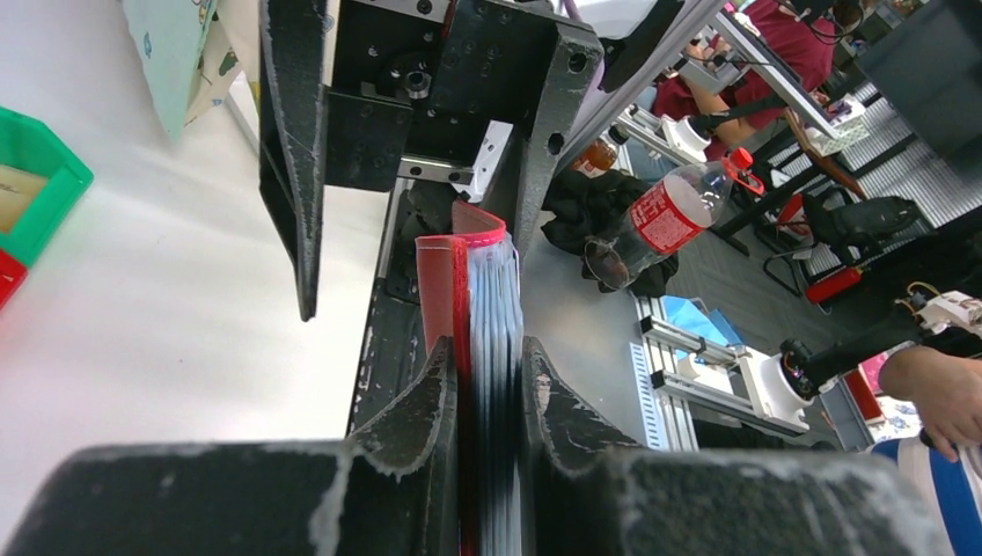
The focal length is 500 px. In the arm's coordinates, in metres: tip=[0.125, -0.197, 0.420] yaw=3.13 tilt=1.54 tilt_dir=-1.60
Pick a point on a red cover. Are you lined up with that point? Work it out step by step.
Red cover: pixel (448, 266)
Where the gripper would land if it went straight down: (252, 552)
Error right in the picture ~ -0.023 m (measured parallel to the ground, though from here the point appears right of the landing spot)
Error up in the picture ~ 0.008 m
Picture right, in the arm's axes = (cos(yaw), sin(yaw)) = (cos(3.13), sin(3.13)) = (-1.000, 0.012)
Picture up, in the arm's axes = (-sin(yaw), cos(yaw)) = (-0.012, -1.000)
Move = error right * picture right + error up * picture up = -0.023 * (-1.000, 0.012) + 0.008 * (-0.012, -1.000) = (0.023, -0.008) m
New position = tip + move = (0.125, -0.197) + (0.023, -0.008) = (0.148, -0.205) m
Length of the move = sqrt(0.023**2 + (-0.008)**2) = 0.024 m
Lined up (within 0.02 m)? 0.024 >= 0.02, so no
